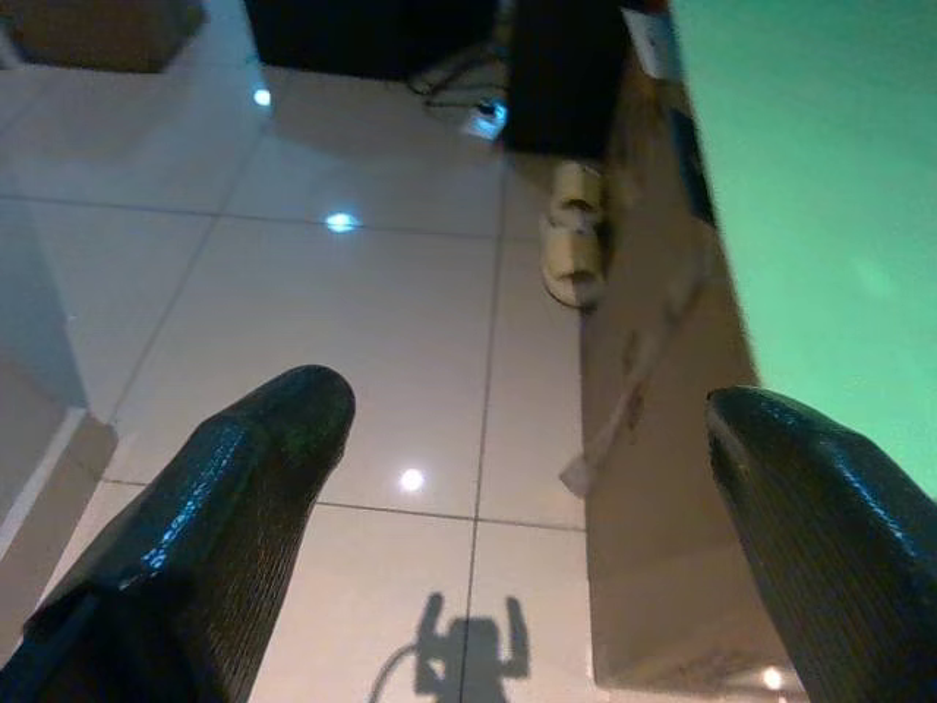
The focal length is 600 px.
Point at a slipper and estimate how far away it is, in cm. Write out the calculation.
Location: (574, 249)
Opposite edges: (573, 227), (573, 306)
Span in the image = 306 − 227 = 79 px
Actual span ≈ 13.6 cm
Distance from the camera = focal length × actual span / span in the image = 600 × 13.6 / 79 = 103.3 cm
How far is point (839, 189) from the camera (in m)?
0.344
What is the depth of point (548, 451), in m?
0.860
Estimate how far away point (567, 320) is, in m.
0.987
